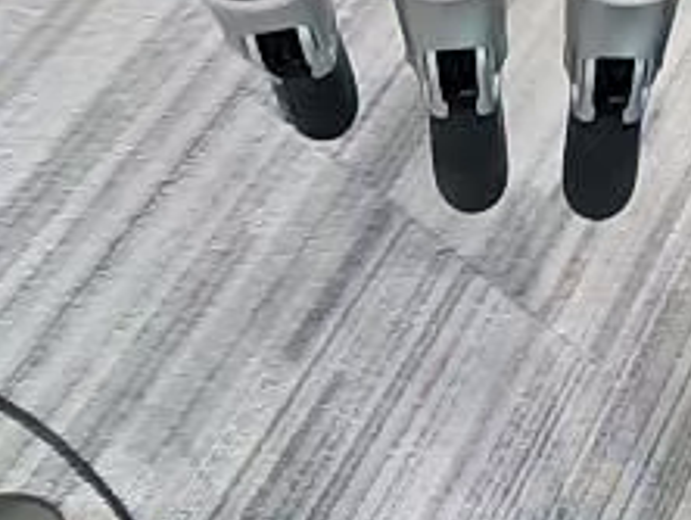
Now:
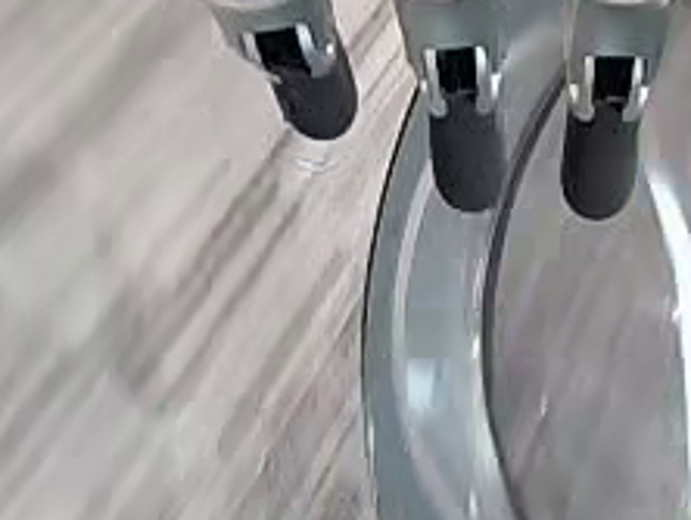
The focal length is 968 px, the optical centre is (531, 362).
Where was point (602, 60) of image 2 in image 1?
on the gripper
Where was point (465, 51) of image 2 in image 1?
on the gripper
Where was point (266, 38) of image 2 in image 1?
on the gripper
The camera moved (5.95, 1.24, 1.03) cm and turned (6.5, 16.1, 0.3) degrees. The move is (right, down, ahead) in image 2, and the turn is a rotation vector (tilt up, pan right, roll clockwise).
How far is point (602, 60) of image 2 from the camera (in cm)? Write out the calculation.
Same point in image 1: it moves with the camera, so can't triangulate
Depth ≈ 13.9 cm
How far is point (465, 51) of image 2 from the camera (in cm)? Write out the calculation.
Same point in image 1: it moves with the camera, so can't triangulate
Depth ≈ 14.1 cm
